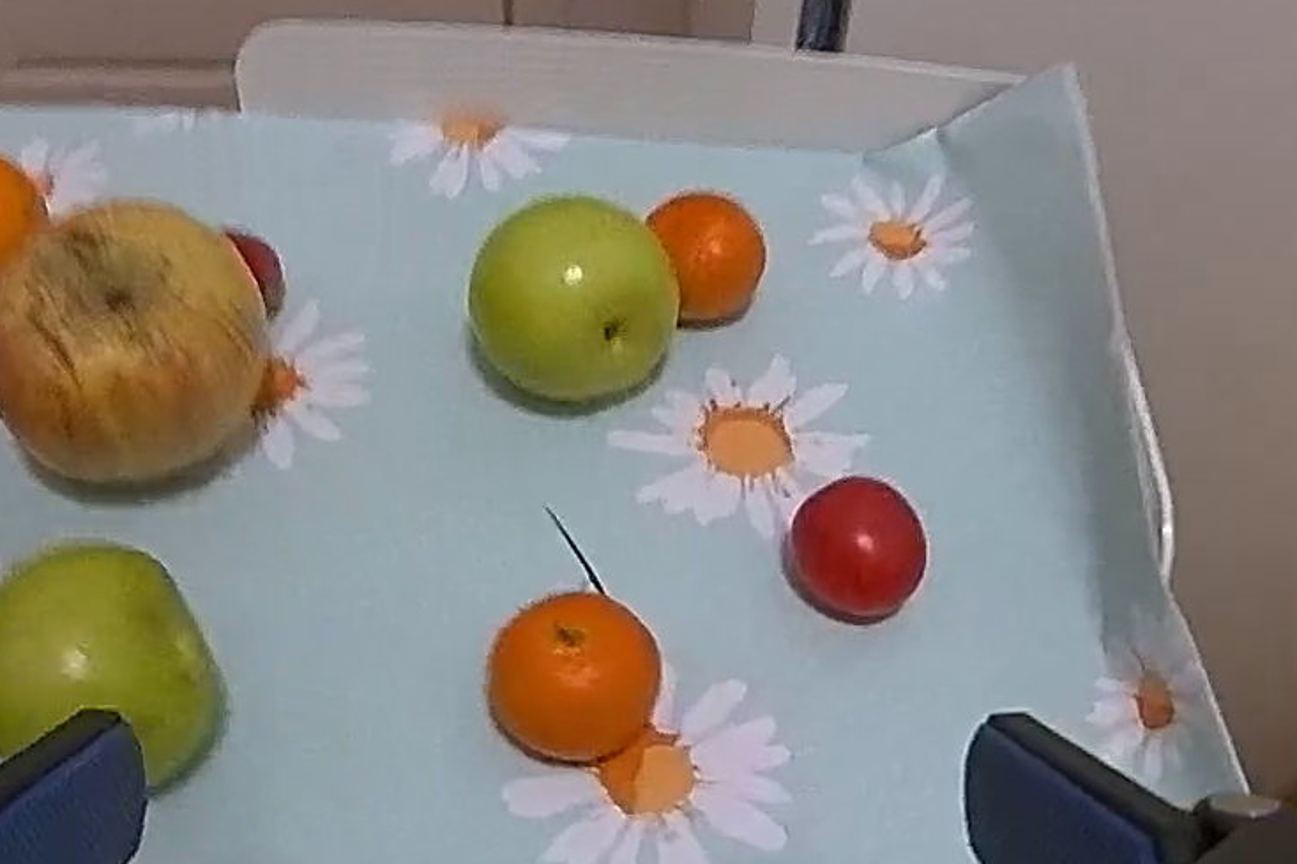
**Question:** If the hand sits mid-frame, which side of it, left or right, has less room to spare because of the red tomato near x=857, y=550?
**Answer:** Right.

**Question:** Hit the red tomato near x=857, y=550 from its right side, as seen in the image: would it move toward the picture's middle?
**Answer:** Yes.

